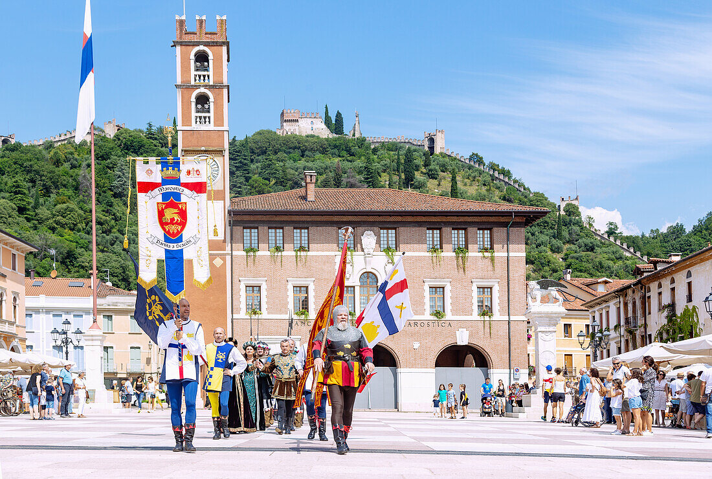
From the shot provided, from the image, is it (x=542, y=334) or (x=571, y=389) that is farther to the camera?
(x=542, y=334)

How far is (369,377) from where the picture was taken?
469 inches

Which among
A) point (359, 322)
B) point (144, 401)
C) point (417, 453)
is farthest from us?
point (144, 401)

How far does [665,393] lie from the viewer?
2408cm

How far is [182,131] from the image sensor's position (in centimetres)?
4831

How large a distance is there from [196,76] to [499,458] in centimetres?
4207

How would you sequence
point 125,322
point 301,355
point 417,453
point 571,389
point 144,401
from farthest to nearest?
point 125,322 > point 144,401 > point 571,389 > point 301,355 > point 417,453

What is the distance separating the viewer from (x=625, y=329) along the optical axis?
201ft

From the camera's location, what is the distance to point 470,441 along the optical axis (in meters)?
14.2

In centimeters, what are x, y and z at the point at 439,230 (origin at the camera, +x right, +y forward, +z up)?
(465, 4831, 52)

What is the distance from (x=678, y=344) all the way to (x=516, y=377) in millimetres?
22715

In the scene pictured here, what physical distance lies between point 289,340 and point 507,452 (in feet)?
19.2

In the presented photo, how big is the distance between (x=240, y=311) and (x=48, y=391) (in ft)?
65.9

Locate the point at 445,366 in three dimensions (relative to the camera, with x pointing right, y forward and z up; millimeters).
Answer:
(5116, 49719, -7221)

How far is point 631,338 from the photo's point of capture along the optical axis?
61.4 m

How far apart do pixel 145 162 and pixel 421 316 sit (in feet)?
80.1

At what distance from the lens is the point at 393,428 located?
19.2m

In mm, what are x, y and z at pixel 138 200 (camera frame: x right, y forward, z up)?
(-6294, 25250, 1116)

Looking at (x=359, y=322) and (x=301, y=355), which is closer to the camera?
(x=301, y=355)

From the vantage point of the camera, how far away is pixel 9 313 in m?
53.9

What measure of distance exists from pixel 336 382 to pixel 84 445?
3519 mm

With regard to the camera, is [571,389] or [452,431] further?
[571,389]

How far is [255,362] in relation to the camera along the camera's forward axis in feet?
52.7
